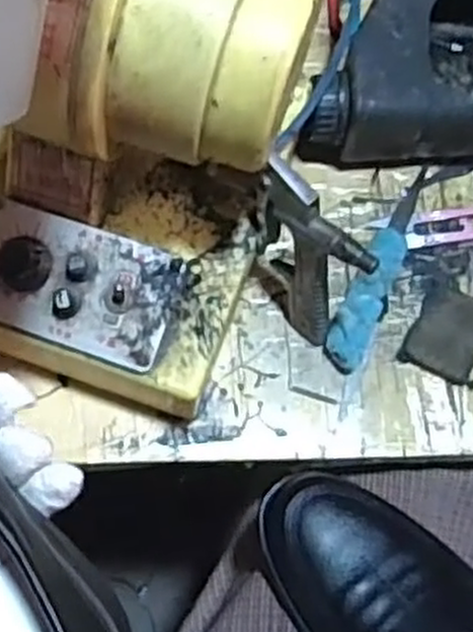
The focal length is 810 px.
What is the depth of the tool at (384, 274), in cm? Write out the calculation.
Edge pixels: (424, 170), (338, 371)
True span across the view ≈ 13.7 cm
Span in pixels = √((424 − 338)² + (371 − 170)²) = 219 px
Distance = focal length × true span / span in pixels = 810 × 13.7 / 219 = 50.7 cm
